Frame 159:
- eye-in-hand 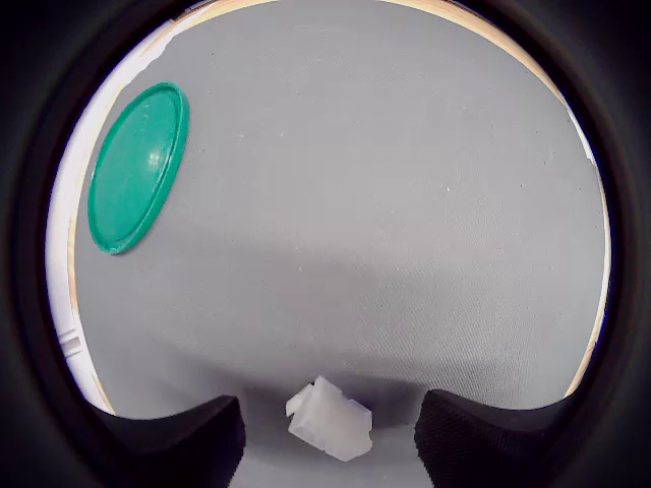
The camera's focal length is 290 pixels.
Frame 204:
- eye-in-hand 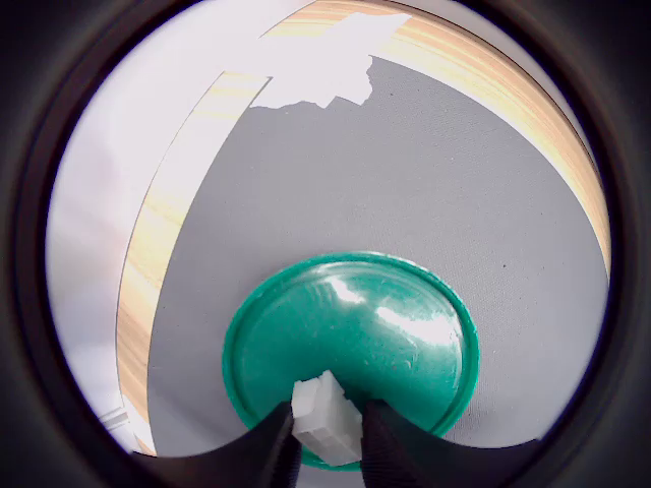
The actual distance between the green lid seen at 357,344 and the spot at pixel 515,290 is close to 6.1 cm.
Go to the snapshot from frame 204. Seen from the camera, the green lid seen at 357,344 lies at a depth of 8.2 cm.
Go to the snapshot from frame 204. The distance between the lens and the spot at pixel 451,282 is 8.4 cm.
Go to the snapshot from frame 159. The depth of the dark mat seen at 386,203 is 8.1 cm.
